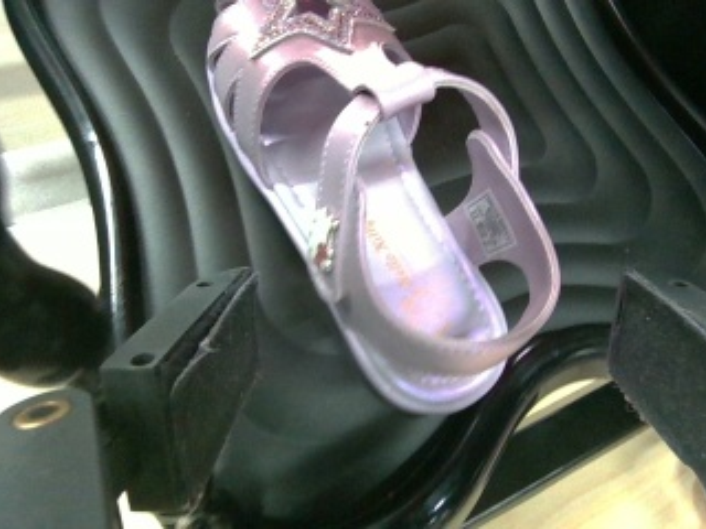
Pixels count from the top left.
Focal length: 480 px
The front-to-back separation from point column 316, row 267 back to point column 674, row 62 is three inches.
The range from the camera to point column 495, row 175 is six inches.
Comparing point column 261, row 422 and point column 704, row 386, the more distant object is point column 261, row 422.
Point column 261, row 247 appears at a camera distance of seven inches.
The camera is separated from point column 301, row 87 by seven inches.
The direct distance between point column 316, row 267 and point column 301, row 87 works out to three inches.
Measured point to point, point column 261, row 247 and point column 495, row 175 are three inches apart.
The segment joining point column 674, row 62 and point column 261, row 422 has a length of ten inches.
